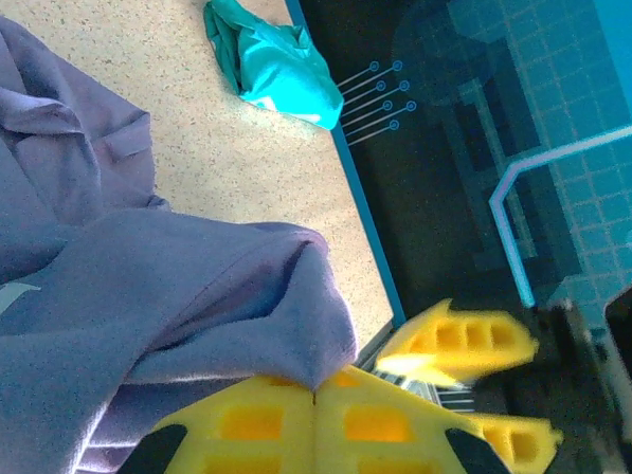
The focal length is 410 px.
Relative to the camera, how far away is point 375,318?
677mm

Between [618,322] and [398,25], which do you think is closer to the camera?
[618,322]

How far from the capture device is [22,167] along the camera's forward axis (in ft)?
0.898

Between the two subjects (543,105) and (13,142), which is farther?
(543,105)

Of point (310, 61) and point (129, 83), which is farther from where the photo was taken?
point (310, 61)

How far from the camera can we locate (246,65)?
492 mm

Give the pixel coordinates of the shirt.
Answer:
(183, 295)

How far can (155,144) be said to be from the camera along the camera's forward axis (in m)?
0.409

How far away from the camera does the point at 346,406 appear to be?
0.070 metres

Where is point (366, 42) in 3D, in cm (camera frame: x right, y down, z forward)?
(9.0, -34.4, 72.2)

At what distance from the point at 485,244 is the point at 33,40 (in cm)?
64.7

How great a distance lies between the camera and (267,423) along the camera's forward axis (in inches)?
2.83

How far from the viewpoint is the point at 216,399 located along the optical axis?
7.1 centimetres

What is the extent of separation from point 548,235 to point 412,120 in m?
0.286

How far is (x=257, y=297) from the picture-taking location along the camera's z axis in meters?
0.115

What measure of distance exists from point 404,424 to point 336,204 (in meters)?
0.607

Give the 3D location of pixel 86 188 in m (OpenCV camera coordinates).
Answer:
(-0.170, -0.036, 0.299)

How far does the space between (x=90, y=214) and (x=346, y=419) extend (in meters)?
0.288
